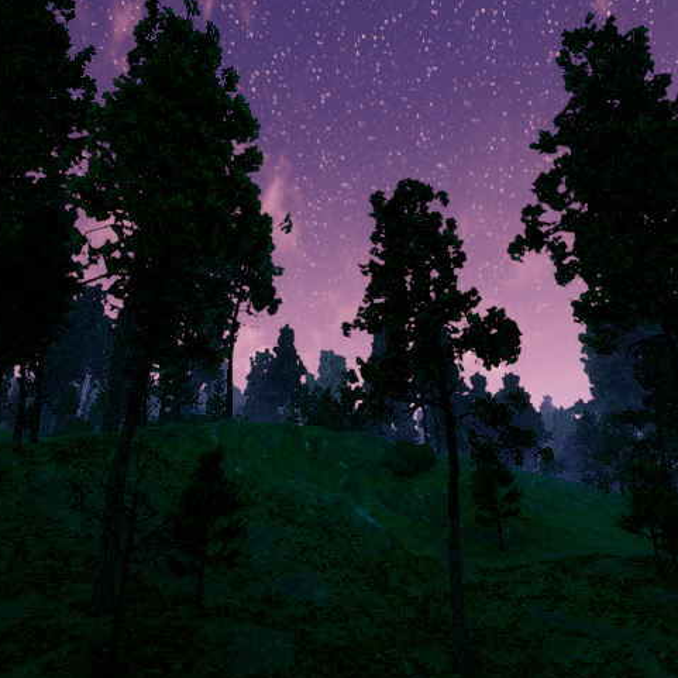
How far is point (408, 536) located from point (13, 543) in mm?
28846

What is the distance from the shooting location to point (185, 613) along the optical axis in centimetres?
1419

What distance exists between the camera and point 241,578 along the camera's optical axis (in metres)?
24.5

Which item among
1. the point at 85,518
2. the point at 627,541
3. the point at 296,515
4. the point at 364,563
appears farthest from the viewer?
the point at 627,541

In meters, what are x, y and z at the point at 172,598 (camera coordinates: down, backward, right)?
(11.20, -19.89, -7.29)

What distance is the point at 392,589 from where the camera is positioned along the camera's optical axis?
28.3 m

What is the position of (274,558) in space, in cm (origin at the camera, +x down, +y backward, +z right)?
(1268, -2676, -387)

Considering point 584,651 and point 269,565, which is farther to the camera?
point 269,565

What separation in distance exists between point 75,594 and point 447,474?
41.0 metres

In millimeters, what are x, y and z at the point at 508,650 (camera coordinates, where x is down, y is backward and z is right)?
(14241, -22027, 7661)

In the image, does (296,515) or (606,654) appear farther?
(296,515)

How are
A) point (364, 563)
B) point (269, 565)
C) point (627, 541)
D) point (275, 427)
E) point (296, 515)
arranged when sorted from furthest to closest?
point (275, 427) > point (627, 541) > point (296, 515) > point (364, 563) > point (269, 565)

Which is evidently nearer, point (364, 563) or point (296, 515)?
point (364, 563)

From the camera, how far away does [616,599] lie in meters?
24.0

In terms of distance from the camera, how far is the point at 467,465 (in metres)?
69.9

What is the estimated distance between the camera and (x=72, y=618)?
14.2m

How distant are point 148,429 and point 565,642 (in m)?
32.7

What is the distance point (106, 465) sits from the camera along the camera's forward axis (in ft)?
88.2

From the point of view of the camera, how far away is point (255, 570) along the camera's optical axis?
84.4 feet

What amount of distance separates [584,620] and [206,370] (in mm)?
21451

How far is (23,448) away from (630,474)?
36.9 meters

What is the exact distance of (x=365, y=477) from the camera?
48993 mm

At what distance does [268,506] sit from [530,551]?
21.7m
